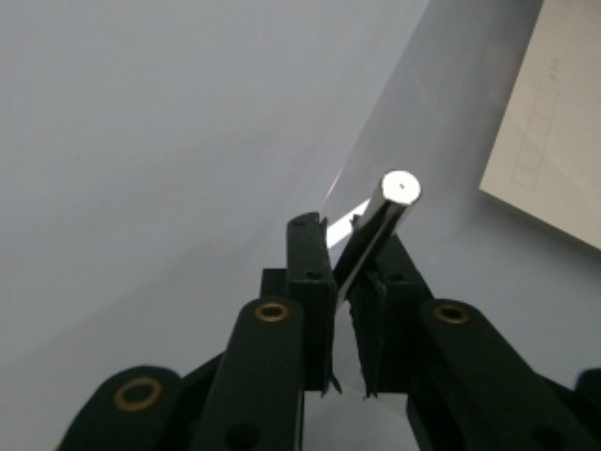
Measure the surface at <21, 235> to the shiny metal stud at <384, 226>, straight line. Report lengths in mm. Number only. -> 133
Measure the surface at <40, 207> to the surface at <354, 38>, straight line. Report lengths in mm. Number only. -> 173
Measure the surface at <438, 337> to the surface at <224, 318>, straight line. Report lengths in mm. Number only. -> 82
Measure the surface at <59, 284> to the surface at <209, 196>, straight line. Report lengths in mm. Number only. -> 60
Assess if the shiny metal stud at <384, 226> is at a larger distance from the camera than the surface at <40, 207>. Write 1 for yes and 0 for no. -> 0
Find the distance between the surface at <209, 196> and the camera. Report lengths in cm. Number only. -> 15.9
